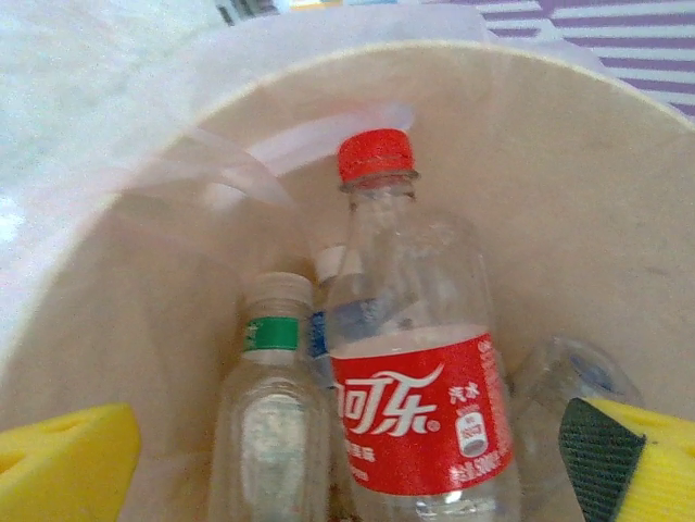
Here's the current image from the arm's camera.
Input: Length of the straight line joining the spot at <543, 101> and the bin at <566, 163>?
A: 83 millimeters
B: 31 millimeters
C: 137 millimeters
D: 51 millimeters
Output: B: 31 millimeters
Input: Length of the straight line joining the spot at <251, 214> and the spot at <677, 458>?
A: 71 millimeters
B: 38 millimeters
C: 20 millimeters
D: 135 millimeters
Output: D: 135 millimeters
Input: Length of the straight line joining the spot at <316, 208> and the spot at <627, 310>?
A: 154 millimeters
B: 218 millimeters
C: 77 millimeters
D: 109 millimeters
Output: A: 154 millimeters
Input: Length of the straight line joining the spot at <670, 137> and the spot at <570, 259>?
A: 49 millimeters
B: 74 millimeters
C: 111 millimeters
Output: B: 74 millimeters
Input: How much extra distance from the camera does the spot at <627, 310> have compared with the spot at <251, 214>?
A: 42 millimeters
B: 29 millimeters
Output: A: 42 millimeters
